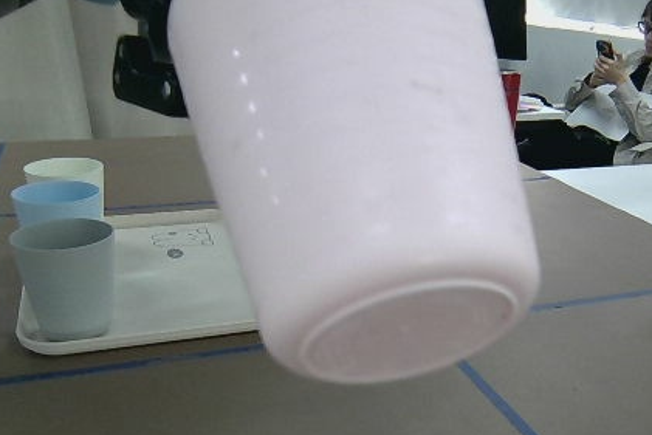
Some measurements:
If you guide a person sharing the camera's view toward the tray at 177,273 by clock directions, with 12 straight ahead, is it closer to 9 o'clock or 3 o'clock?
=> 9 o'clock
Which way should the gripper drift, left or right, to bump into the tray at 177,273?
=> Left
